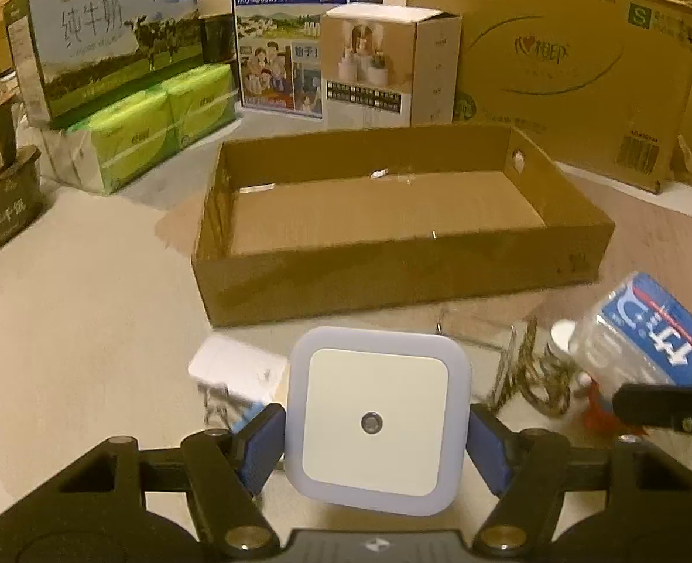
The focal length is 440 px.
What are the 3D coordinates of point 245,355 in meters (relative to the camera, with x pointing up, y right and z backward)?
(-0.048, -0.067, -0.282)

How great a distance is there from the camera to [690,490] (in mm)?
57

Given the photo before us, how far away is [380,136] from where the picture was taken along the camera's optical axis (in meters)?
0.46

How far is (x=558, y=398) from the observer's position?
265mm

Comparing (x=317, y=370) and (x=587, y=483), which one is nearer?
(x=587, y=483)

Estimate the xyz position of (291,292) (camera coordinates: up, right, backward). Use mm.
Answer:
(-7, -39, -308)

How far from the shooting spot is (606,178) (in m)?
0.52

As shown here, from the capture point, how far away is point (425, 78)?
1.542 ft

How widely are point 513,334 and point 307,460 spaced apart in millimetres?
228

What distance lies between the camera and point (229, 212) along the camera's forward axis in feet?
1.43

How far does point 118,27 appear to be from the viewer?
0.46m

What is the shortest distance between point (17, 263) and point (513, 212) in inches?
22.26

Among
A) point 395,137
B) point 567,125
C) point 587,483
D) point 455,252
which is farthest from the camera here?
point 567,125

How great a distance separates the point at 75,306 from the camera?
1.140 feet

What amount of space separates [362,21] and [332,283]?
12.87 inches

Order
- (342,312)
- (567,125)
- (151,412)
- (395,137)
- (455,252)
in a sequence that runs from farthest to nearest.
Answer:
1. (567,125)
2. (395,137)
3. (342,312)
4. (455,252)
5. (151,412)

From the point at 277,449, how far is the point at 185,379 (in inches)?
7.35

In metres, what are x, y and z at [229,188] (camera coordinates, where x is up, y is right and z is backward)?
(0.101, -0.126, -0.454)

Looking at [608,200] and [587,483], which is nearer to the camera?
[587,483]

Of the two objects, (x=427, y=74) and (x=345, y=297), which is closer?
(x=345, y=297)

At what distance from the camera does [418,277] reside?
0.32 metres

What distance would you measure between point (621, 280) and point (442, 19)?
359mm

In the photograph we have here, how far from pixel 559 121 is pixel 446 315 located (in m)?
0.37
